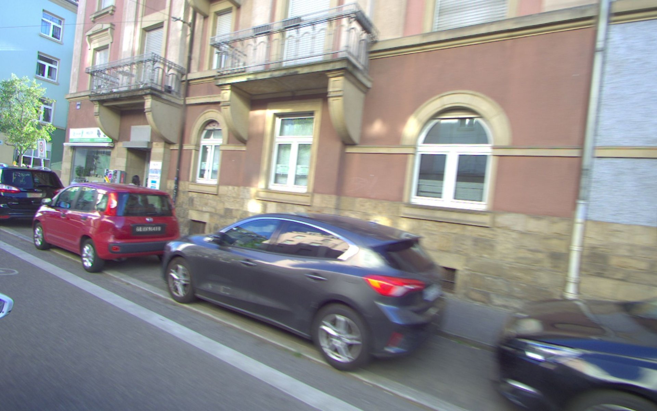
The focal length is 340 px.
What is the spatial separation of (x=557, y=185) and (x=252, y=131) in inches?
280

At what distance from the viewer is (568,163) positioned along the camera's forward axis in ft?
18.7

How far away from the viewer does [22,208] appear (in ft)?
28.7

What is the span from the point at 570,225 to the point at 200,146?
398 inches

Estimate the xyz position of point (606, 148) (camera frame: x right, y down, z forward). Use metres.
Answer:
(4.44, -1.01, 5.41)

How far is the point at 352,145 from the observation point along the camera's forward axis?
779 centimetres

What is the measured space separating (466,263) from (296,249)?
3891 mm

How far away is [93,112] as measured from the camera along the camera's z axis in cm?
1241

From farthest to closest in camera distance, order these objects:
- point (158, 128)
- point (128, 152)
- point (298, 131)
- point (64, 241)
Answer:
point (128, 152), point (158, 128), point (298, 131), point (64, 241)

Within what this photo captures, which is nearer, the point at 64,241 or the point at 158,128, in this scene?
the point at 64,241

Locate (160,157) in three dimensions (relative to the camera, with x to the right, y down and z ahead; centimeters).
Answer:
(-574, -188, 1145)

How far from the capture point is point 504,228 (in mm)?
6114

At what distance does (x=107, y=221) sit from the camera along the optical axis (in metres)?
5.82

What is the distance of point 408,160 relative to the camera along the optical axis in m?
7.14

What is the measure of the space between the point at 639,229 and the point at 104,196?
8.79m

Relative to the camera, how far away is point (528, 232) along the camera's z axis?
5.91m

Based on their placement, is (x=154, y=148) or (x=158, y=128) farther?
(x=154, y=148)

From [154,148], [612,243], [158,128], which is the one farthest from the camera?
[154,148]

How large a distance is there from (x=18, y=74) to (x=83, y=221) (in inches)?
1143

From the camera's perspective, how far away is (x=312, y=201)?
8037 mm

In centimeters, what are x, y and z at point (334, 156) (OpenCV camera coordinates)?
(10, -129, 781)

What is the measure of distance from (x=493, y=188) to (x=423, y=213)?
1.36m

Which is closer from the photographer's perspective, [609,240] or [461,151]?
[609,240]
